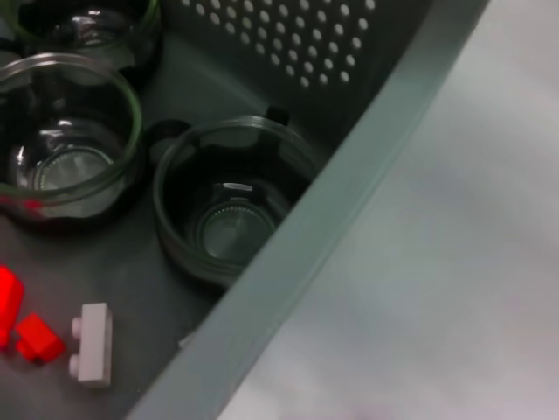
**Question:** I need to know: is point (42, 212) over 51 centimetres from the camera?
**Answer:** no

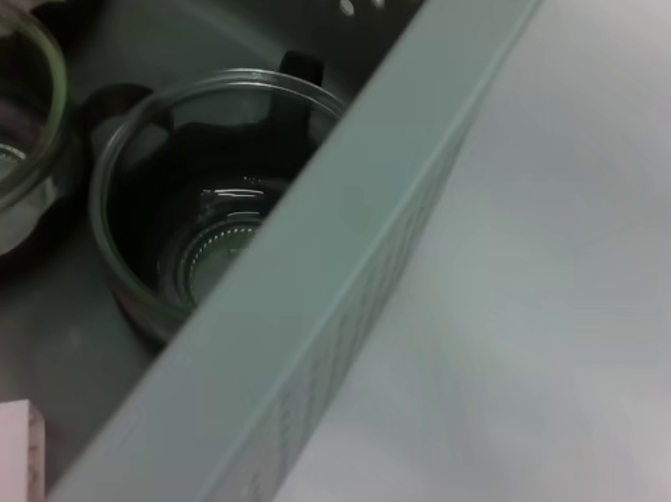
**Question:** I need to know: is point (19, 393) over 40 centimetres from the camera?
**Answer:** no

